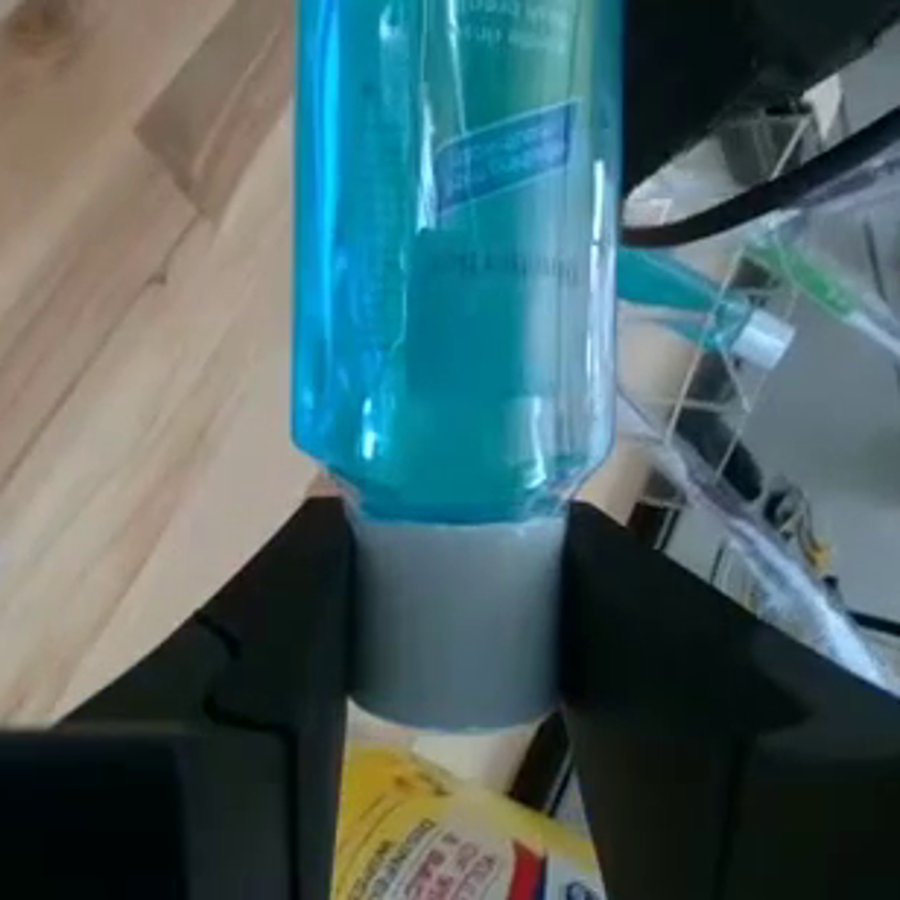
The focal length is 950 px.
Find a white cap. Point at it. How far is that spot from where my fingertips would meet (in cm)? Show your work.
Where the fingertips would meet: pixel (453, 538), depth ≈ 10.9 cm
White cap: pixel (460, 580), depth ≈ 9.0 cm
Forward = object depth - fingertip depth = 9.0 - 10.9 = -1.9 cm
Right of the fingertips ≈ -0.1 cm
Down from the fingertips ≈ 0.1 cm
Total distance = √(forward² + right² + down²) = √((-1.9)² + (-0.1)² + 0.1²) = 1.9 cm
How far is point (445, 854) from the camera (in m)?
0.295
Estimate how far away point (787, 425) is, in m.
3.458
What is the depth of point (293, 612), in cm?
7.6
